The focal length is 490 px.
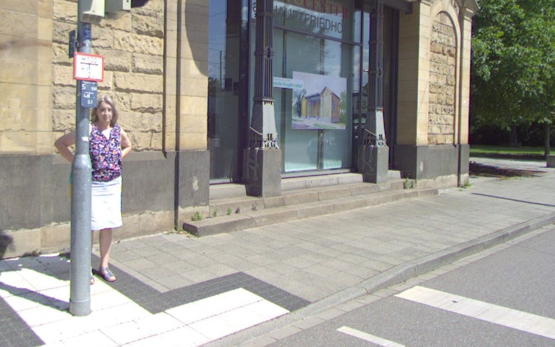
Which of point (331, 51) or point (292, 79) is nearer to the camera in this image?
point (292, 79)

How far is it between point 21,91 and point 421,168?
8.90 meters

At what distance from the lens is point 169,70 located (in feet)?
20.3

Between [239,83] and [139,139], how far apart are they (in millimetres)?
2716

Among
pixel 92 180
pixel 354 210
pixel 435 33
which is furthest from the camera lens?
pixel 435 33

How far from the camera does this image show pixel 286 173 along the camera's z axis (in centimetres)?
889

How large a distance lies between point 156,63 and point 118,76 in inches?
23.7

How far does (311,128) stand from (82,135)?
6.47 meters

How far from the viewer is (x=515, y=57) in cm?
1531

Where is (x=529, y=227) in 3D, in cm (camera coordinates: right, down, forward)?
(400, 81, 866)

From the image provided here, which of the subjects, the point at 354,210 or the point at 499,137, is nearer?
the point at 354,210

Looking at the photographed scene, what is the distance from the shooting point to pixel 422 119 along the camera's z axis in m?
11.5

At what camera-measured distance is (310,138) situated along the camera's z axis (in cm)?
978

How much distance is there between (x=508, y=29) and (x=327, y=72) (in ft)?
30.1

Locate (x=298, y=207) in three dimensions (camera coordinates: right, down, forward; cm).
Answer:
(30, 50, 783)

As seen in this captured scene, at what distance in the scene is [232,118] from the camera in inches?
346

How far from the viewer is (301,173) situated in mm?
9233

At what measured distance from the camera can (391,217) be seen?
27.4 feet

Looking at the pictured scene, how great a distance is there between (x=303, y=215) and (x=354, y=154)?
11.0 feet

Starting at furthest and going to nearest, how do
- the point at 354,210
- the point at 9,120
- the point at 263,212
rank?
the point at 354,210
the point at 263,212
the point at 9,120

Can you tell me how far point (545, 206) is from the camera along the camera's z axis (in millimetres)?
10578

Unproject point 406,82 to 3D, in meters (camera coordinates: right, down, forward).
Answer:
(2.86, -1.98, 11.52)

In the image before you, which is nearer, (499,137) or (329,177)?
(329,177)
